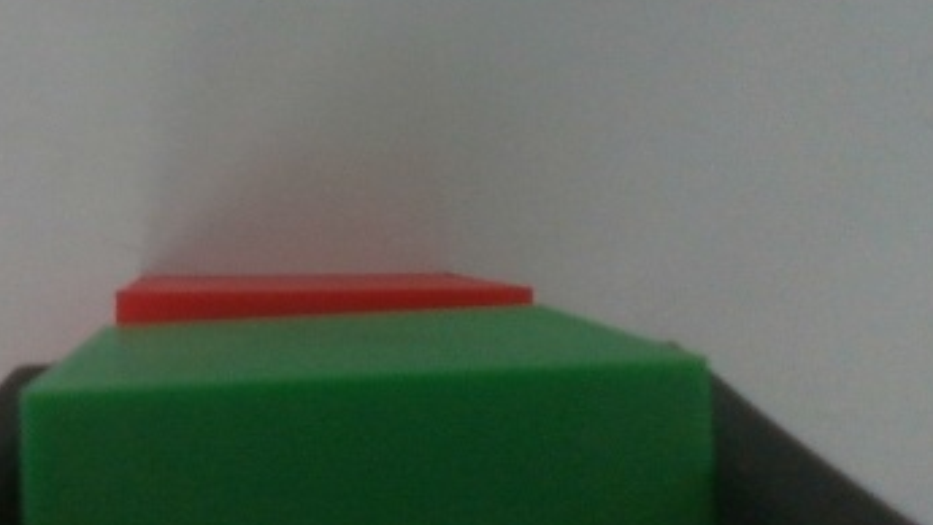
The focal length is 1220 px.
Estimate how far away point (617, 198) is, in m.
0.20
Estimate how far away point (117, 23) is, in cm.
19.1
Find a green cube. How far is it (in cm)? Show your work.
Pixel: (396, 469)
Edges: (22, 468), (709, 468)
Size in the image = 709 − 22 = 687 px
Physical size ≈ 5.3 cm
Distance from the camera = focal length × physical size / size in the image = 1220 × 5.3 / 687 = 9.4 cm
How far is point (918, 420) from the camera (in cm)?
19.8
